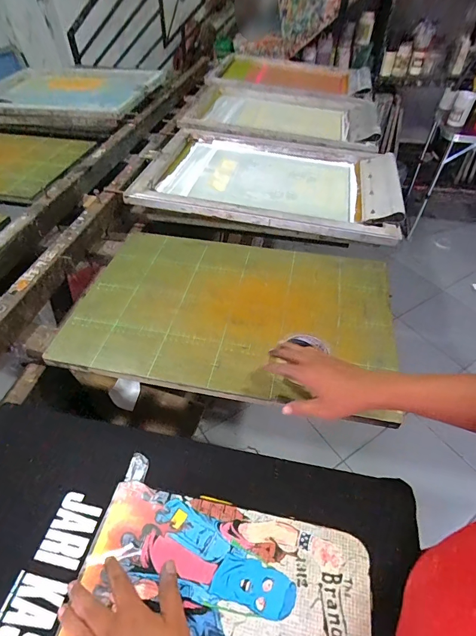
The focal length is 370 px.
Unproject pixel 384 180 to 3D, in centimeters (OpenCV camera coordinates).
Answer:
(39.3, -36.9, 98.8)

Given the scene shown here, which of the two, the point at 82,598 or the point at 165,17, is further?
the point at 165,17

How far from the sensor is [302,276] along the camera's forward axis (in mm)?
833

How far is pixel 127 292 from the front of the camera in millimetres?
740

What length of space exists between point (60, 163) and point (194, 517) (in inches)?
44.86

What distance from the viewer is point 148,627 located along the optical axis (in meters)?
0.337

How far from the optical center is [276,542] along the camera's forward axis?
1.445 ft

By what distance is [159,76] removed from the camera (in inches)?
61.00

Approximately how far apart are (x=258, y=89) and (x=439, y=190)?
1556 mm

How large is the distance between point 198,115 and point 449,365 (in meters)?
1.735

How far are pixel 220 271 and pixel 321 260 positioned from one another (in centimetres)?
23.5

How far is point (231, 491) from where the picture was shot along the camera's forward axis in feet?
1.644

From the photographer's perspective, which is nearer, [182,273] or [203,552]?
[203,552]

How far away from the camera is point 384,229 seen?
2.855ft

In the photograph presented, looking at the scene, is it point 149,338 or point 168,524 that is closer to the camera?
point 168,524

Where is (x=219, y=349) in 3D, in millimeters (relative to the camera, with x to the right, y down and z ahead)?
(-32, 55, 639)

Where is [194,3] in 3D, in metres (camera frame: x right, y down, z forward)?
(-0.260, -1.881, 2.203)

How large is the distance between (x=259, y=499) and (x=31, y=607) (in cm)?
27.9

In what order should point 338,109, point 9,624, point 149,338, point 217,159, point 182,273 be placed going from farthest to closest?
point 338,109, point 217,159, point 182,273, point 149,338, point 9,624

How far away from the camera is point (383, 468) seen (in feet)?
4.750

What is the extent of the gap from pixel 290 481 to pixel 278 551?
0.090 m

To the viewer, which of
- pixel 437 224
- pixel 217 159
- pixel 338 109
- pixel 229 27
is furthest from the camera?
pixel 437 224

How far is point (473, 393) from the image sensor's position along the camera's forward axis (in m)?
0.417
